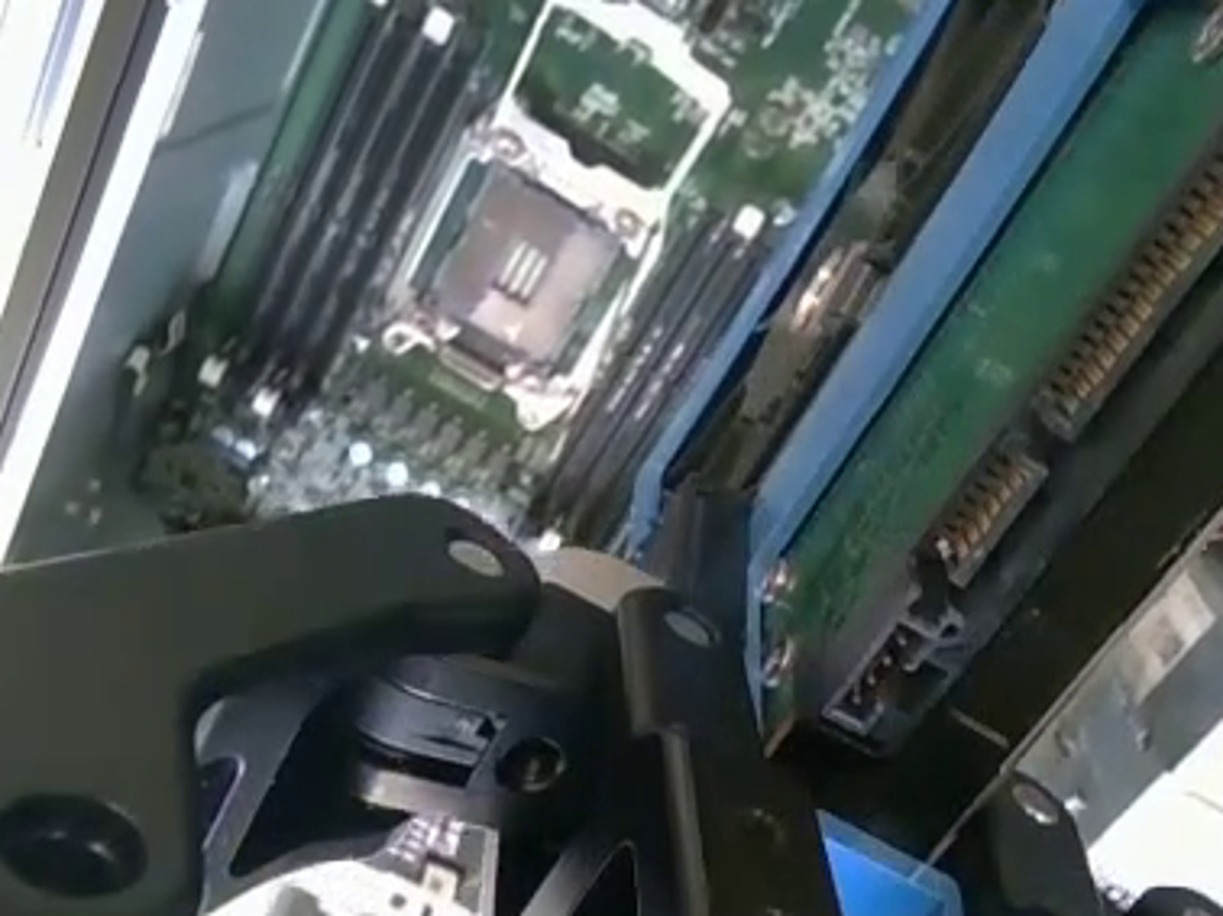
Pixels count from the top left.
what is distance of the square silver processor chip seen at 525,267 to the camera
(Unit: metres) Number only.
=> 0.463
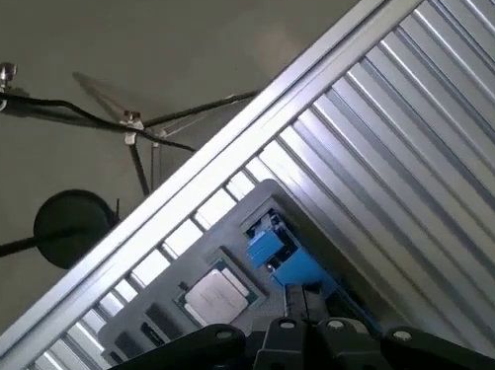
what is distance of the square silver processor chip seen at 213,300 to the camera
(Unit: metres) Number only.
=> 0.317
